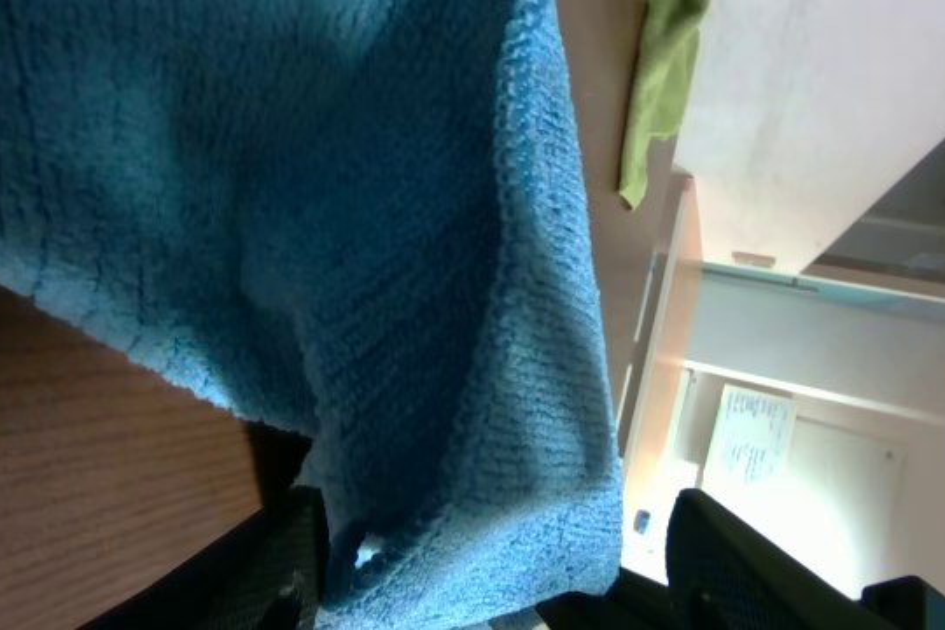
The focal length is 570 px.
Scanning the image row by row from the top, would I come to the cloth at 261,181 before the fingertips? yes
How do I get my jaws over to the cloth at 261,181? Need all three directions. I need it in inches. left: 1.9, up: 1.8, forward: 2.0
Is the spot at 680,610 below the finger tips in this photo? yes
